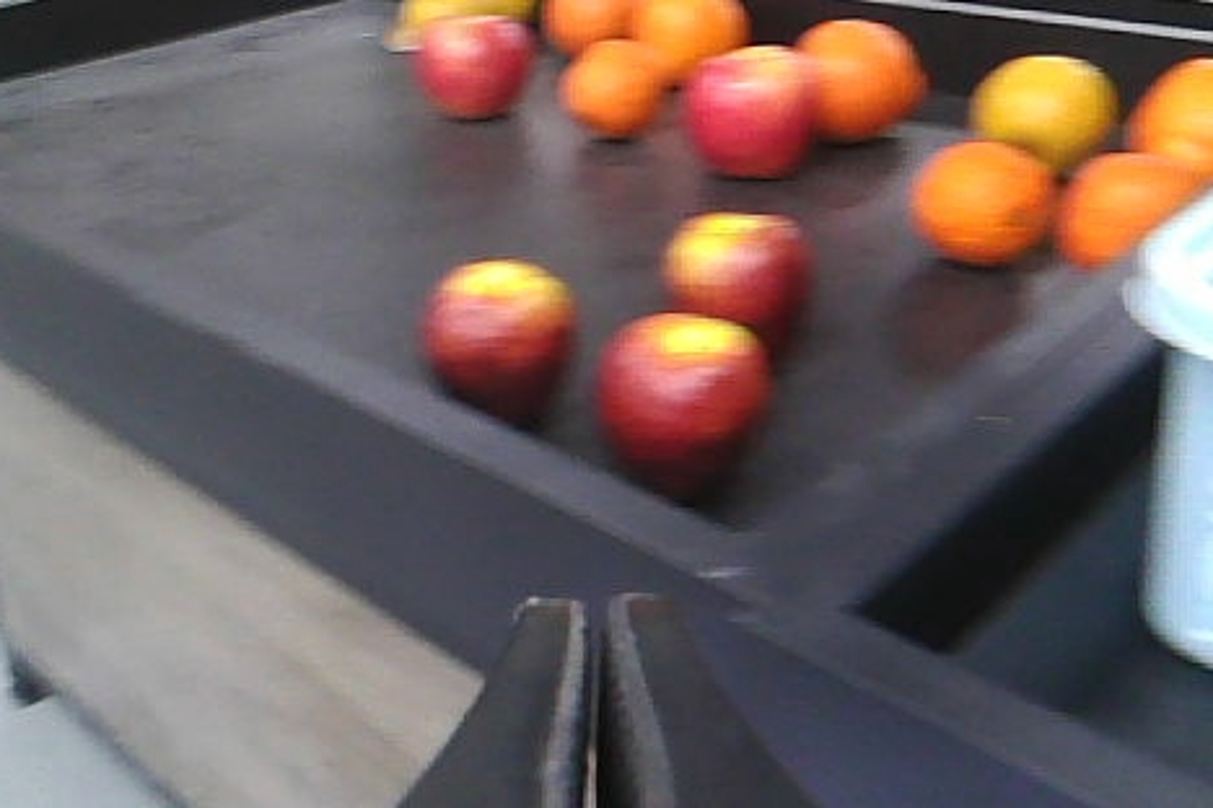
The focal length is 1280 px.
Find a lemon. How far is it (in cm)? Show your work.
Location: (1048, 104)
Opposite edges: (988, 78), (1107, 131)
Apparent size = √((1107 − 988)² + (131 − 78)²) = 130 px
Actual size ≈ 8.6 cm
Distance from the camera = focal length × actual size / apparent size = 1280 × 8.6 / 130 = 84.7 cm
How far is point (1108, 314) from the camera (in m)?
0.569
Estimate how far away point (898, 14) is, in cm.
109.8
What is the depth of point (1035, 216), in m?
0.753
